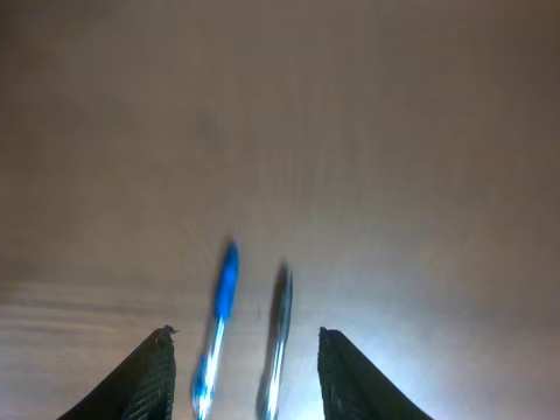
To point right at the blue pen at [203, 385], the image-frame shift for the gripper is down.
Measured left/right from the fingertips, the grey pen at [284, 287] sits 3 cm to the right.
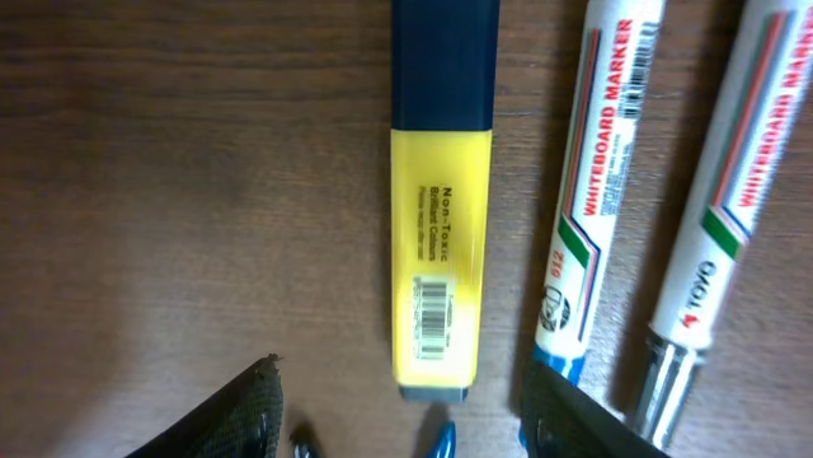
To point right at the dark blue cap at [445, 29], the image-frame shift for the gripper is up.
Measured left/right from the fingertips, the dark blue cap at [445, 29] sits 1 cm to the right.
